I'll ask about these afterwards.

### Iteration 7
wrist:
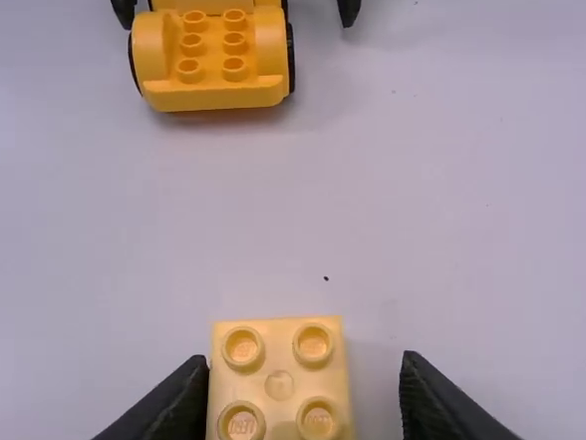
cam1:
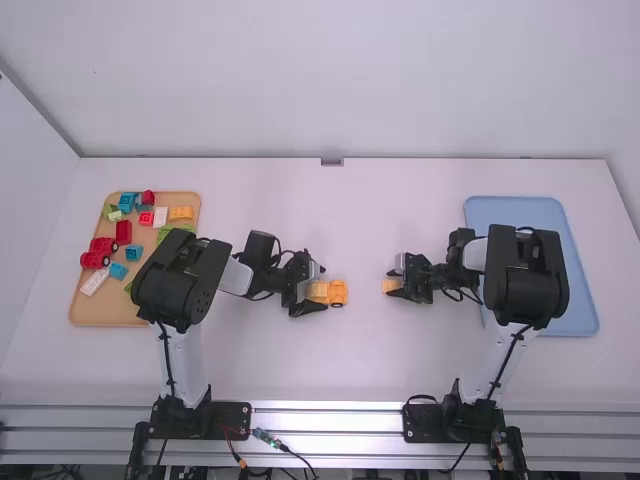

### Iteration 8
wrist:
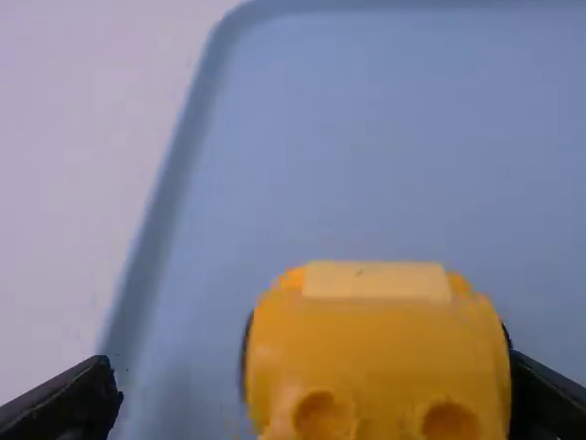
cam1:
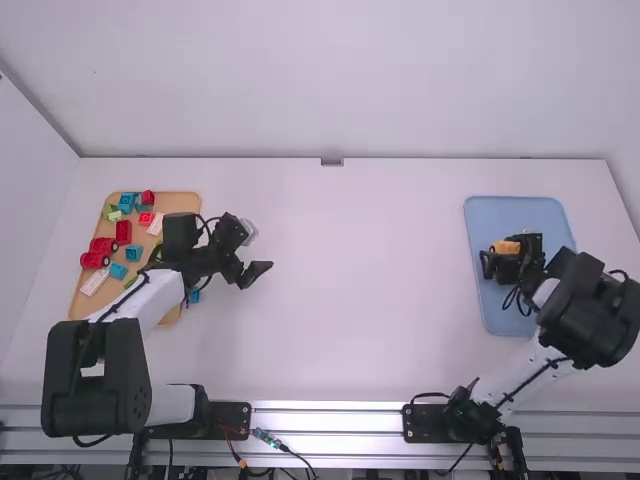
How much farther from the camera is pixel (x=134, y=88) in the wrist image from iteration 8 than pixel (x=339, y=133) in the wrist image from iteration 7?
4.0 cm

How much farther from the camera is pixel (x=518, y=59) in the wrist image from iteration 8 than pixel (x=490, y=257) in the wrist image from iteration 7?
3.8 cm

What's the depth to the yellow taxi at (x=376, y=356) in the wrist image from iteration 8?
7.0 cm

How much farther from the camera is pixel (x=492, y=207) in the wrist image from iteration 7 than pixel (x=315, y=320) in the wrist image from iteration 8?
6.0 cm

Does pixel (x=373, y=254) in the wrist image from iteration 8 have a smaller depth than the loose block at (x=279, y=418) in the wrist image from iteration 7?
nope

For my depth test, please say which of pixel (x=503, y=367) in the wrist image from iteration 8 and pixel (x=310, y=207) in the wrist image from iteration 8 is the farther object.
pixel (x=310, y=207) in the wrist image from iteration 8

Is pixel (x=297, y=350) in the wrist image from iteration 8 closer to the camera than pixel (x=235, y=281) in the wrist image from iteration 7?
yep

